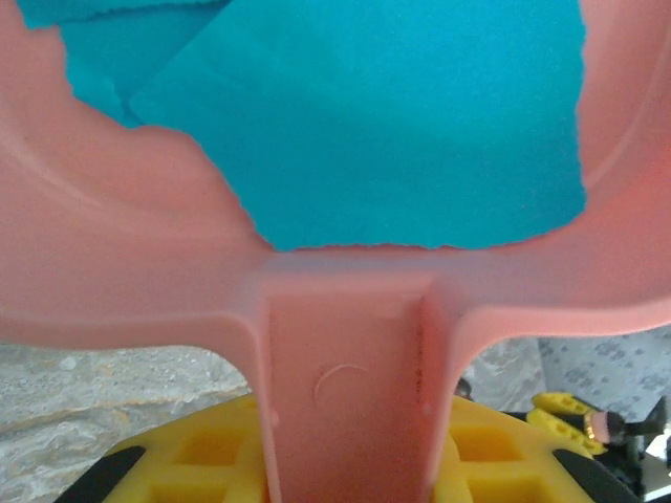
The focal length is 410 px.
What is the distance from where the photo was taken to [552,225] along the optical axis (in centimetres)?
7.7

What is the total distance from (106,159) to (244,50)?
0.03m

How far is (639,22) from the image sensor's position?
0.07m

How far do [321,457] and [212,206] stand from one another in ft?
0.16

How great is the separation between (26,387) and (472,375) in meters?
0.57

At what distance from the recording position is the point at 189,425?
0.236 feet

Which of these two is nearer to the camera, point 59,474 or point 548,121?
point 548,121

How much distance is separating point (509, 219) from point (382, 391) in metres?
0.04

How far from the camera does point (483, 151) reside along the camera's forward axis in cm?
7.8

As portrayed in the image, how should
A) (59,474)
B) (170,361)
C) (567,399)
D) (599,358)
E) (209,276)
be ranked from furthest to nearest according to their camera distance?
(599,358)
(567,399)
(170,361)
(59,474)
(209,276)

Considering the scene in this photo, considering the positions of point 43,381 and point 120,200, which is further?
point 43,381

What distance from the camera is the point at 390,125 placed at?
0.08 meters

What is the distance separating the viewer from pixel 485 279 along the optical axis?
0.06m

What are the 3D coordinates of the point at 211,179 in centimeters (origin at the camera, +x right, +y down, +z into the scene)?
(-2.5, -1.4, 7.8)

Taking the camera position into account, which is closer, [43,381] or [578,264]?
[578,264]

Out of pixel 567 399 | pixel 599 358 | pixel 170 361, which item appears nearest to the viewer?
pixel 170 361

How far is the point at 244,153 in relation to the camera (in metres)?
0.08

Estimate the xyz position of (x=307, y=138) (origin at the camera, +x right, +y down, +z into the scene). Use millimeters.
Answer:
(-6, -21, 78)

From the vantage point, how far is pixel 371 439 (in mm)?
62

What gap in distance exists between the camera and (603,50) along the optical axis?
0.247ft

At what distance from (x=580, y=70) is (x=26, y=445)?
0.40 metres

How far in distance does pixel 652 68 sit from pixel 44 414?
0.40 m

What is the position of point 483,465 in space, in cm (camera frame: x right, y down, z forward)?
(2.2, 3.3, 6.2)
